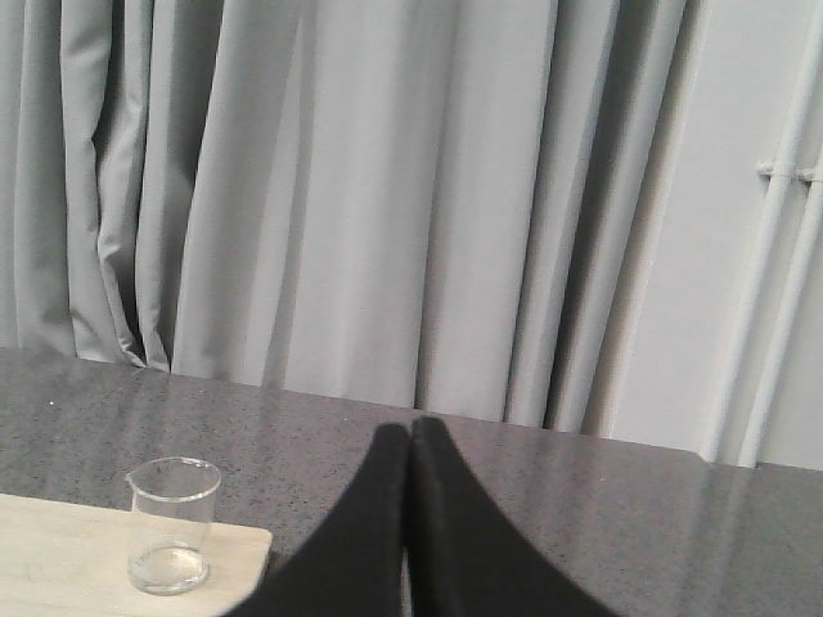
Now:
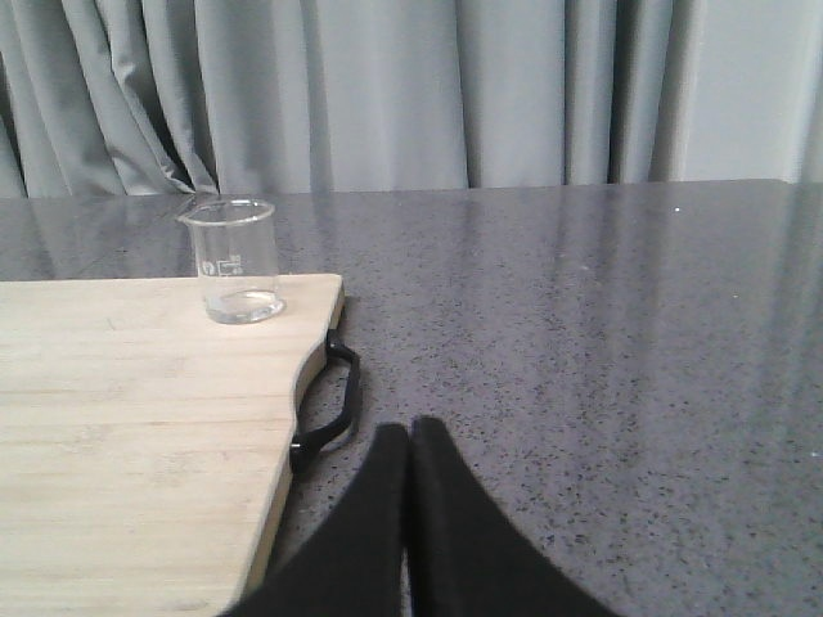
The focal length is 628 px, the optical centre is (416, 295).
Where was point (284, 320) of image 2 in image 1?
[205, 596]
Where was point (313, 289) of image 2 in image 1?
[241, 552]
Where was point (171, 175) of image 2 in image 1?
[127, 348]
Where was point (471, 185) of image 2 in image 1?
[416, 405]
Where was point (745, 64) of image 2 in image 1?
[673, 348]
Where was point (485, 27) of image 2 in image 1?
[451, 271]
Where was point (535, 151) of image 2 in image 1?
[480, 386]
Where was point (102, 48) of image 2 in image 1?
[92, 226]
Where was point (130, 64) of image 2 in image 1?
[115, 245]
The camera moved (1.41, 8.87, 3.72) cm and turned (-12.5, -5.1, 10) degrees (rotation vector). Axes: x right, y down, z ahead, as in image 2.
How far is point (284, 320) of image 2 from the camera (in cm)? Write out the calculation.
Same point in image 1: (205, 596)
Lens distortion: small
Corrected for the turn = (205, 596) rotated by (12.5, 5.1, -10) degrees = (318, 461)
Parallax in y = 461 - 320 = 141 px
Pixels from centre = 461 - 295 = 166 px
Depth = (focal length * move down - pixels from centre * move ahead) / parallax = (628 * 8.87 - 166 * 3.72) / 141 = (5570.36 - 617.52) / 141 = 4952.84 / 141 = 35.1 cm
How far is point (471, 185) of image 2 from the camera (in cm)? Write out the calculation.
Same point in image 1: (416, 405)
Lens distortion: small
Corrected for the turn = (416, 405) rotated by (12.5, 5.1, -10) degrees = (479, 261)
Parallax in y = 261 - 185 = 76 px
Pixels from centre = 261 - 295 = -34 px
Depth = (focal length * move down - pixels from centre * move ahead) / parallax = (628 * 8.87 - (-34) * 3.72) / 76 = (5570.36 - (-126.48)) / 76 = 5696.84 / 76 = 75.0 cm
